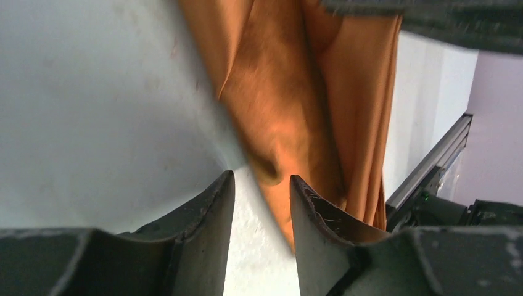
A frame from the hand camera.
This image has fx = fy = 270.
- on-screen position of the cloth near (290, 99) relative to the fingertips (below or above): above
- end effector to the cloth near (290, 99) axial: 31 millimetres
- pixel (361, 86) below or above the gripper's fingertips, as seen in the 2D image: above
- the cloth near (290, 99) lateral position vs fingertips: right by 17 millimetres
